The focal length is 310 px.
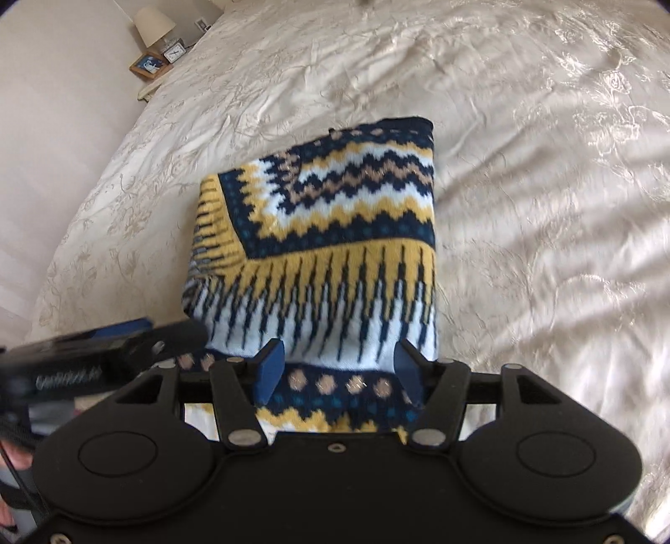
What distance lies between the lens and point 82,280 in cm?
43.1

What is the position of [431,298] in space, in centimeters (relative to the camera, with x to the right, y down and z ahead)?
(5.9, 1.6, 19.4)

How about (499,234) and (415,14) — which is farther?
(415,14)

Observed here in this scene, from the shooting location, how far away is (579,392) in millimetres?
147

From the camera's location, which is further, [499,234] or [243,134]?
[243,134]

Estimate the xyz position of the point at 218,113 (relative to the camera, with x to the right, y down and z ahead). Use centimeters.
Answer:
(-21.9, -29.2, 48.8)

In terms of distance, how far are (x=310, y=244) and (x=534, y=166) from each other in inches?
8.26

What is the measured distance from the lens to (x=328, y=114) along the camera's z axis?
0.363 metres

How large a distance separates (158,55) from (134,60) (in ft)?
0.551

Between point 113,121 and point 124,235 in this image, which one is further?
point 113,121

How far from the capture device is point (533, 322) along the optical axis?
0.182 m

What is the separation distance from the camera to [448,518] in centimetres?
3.5

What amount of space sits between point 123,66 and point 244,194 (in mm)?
1780

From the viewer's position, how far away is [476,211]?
0.767 ft

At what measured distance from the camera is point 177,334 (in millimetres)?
151

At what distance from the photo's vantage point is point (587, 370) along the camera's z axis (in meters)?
0.150

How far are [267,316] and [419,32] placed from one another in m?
0.500
